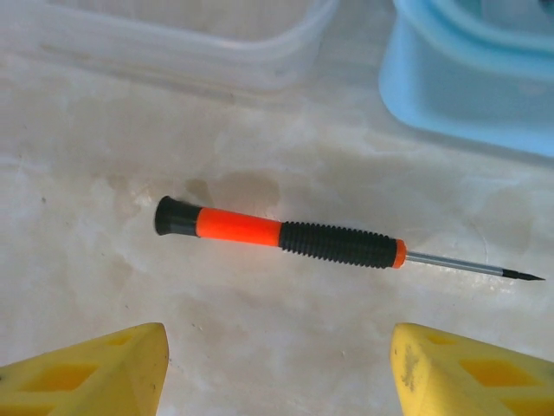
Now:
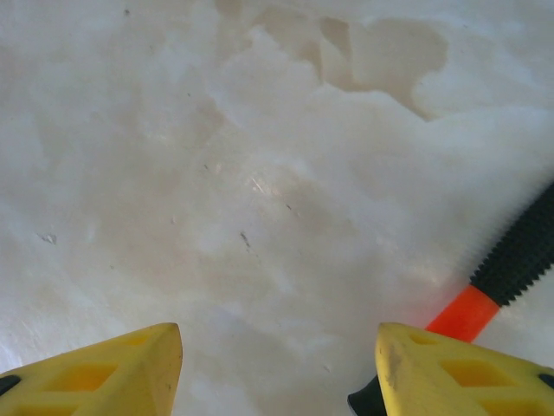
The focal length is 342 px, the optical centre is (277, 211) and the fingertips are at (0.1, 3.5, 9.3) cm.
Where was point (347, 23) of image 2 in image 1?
[205, 182]
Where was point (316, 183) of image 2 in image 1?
[207, 301]
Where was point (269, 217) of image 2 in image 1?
[180, 334]
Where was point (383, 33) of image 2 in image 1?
[232, 183]
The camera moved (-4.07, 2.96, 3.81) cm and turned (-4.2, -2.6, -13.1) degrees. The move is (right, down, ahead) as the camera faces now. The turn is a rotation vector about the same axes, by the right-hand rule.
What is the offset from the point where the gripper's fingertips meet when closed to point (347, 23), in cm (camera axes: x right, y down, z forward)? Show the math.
Same point in image 1: (205, 182)
Lens distortion: small
With the camera's turn undone = (205, 182) rotated by (4.2, 2.6, 13.1) degrees = (232, 143)
Disparity in y = 143 - 23 = 120 px
Pixels from centre = 143 - 211 = -68 px
Depth = (focal length * move down - pixels from centre * move ahead) / disparity = (342 * 2.96 - (-68) * 3.81) / 120 = (1012.32 - (-259.08)) / 120 = 1271.4 / 120 = 10.6 cm
Right of the camera = (x - centre x) * depth / focal length = (347 - 277) * 10.6 / 342 = 2.2 cm
Down from the camera = (y - centre y) * depth / focal length = (23 - 211) * 10.6 / 342 = -5.8 cm
Offset = (right, down, depth) - fingertips = (2.2, -5.8, 10.6) - (0.1, 3.5, 9.3) = (2.1, -9.3, 1.3) cm
Between the fingers? no
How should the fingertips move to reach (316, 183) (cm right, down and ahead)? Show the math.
Same point in image 1: (207, 301)
Lens distortion: small
With the camera's turn undone = (207, 301) rotated by (4.2, 2.6, 13.1) degrees = (209, 258)
Disparity in x = 209 - 316 = -107 px
Pixels from centre = 209 - 277 = -68 px
Depth = (focal length * move right - pixels from centre * move ahead) / disparity = (342 * (-4.07) - (-68) * 3.81) / (-107) = (-1391.94 - (-259.08)) / (-107) = -1132.86 / (-107) = 10.6 cm
Right of the camera = (x - centre x) * depth / focal length = (316 - 277) * 10.6 / 342 = 1.2 cm
Down from the camera = (y - centre y) * depth / focal length = (183 - 211) * 10.6 / 342 = -0.9 cm
Offset = (right, down, depth) - fingertips = (1.2, -0.9, 10.6) - (0.1, 3.5, 9.3) = (1.1, -4.4, 1.3) cm
Between the fingers? no
